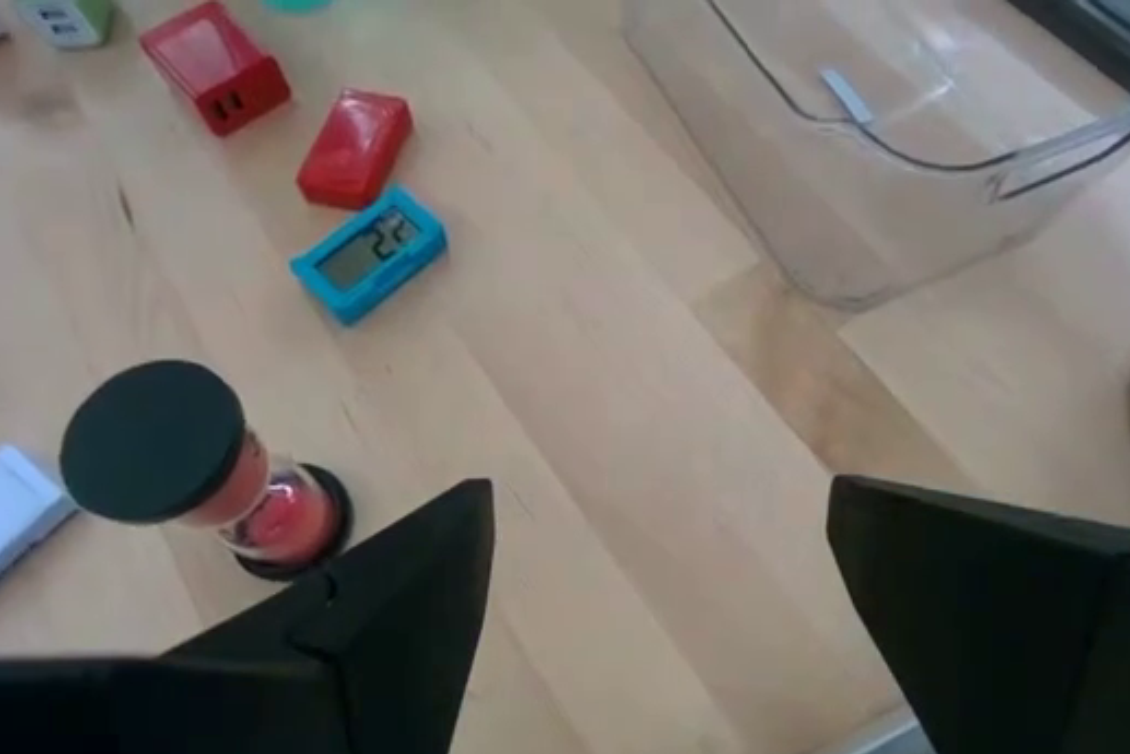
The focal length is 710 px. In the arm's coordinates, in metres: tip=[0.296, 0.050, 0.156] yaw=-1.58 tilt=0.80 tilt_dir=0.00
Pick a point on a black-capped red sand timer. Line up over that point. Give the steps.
Black-capped red sand timer: pixel (182, 462)
Going straight down, the gripper lands at: (634, 633)
Offset right in the picture ≈ -0.123 m
Offset up in the picture ≈ 0.031 m
Picture right, in the arm's axes = (cos(yaw), sin(yaw)) = (cos(-1.58), sin(-1.58)) = (-0.009, -1.000)
Picture up, in the arm's axes = (-sin(yaw), cos(yaw)) = (1.000, -0.009)
Move = offset right · picture right + offset up · picture up = -0.123 · (-0.009, -1.000) + 0.031 · (1.000, -0.009) = (0.032, 0.123) m
Goal = tip + move = (0.296, 0.050) + (0.032, 0.123) = (0.328, 0.173) m
Length of the move = √(0.032² + 0.123²) = 0.127 m
Already lined up (within 0.02 m)? 0.127 ≥ 0.02, so no
